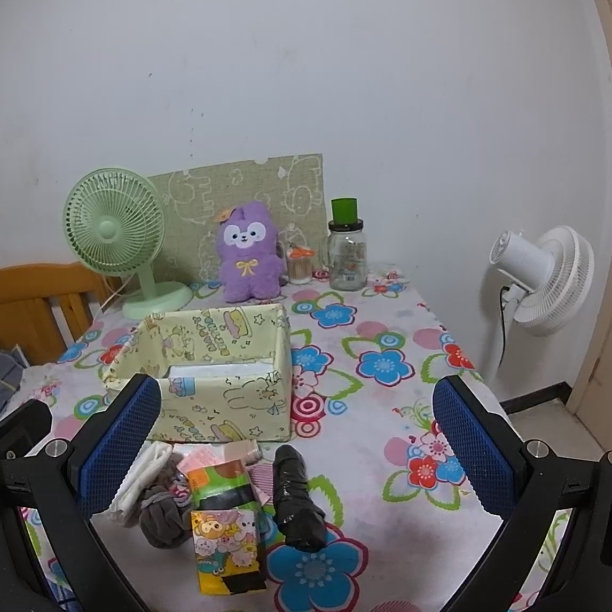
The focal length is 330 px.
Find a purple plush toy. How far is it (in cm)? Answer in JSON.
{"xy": [246, 242], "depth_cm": 68.2}
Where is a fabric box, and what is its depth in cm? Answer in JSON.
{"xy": [225, 408], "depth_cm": 30.4}
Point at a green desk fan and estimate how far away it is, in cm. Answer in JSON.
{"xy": [112, 210], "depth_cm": 52.7}
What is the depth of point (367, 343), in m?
0.495
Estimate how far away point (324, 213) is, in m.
0.767
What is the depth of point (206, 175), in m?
0.725
